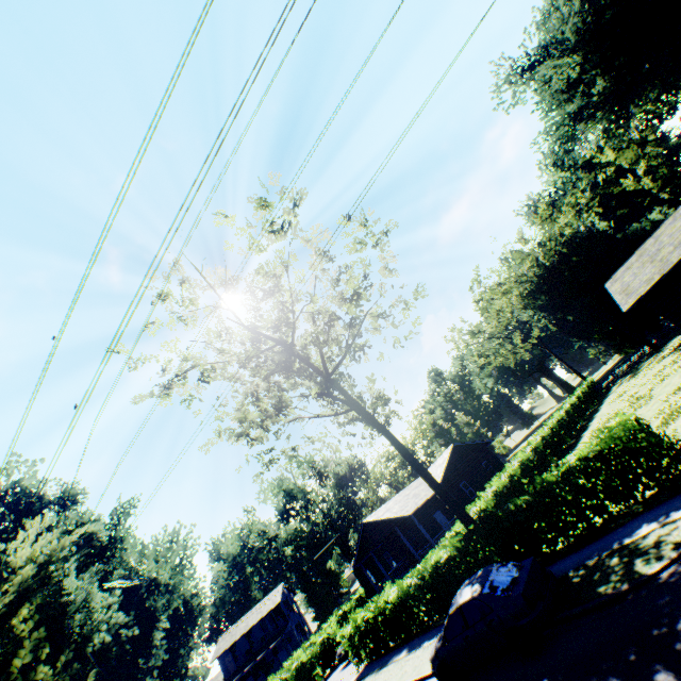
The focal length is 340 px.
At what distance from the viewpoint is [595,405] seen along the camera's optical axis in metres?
39.3

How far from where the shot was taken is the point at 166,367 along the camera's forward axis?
71.4ft

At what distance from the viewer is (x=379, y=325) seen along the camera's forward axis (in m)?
22.5

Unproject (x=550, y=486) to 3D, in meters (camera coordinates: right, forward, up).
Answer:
(7.23, 11.72, -5.04)

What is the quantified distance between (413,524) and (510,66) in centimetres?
5159

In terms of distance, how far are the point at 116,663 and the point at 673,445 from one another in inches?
1495

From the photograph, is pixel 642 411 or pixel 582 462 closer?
pixel 582 462

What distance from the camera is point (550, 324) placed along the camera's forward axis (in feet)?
162

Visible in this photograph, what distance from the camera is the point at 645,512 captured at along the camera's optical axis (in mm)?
9727

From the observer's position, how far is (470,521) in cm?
1795

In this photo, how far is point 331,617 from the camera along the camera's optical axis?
40.4 metres

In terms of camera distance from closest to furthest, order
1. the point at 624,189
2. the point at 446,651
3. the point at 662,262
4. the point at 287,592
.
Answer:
the point at 446,651
the point at 662,262
the point at 624,189
the point at 287,592

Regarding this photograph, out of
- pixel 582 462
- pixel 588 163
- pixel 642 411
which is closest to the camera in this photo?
pixel 582 462

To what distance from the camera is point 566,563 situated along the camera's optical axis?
10.9 meters

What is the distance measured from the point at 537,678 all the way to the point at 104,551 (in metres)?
37.5

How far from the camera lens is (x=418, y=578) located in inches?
639

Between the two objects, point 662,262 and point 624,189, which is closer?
point 662,262

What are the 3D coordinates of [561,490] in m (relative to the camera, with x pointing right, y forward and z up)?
(7.56, 11.66, -5.12)

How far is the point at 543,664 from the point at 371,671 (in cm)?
1442

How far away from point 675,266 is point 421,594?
21.7 meters

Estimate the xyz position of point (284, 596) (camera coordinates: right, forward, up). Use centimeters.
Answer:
(-881, 5372, -4037)

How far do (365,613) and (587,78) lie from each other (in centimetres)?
5010

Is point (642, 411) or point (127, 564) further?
point (127, 564)
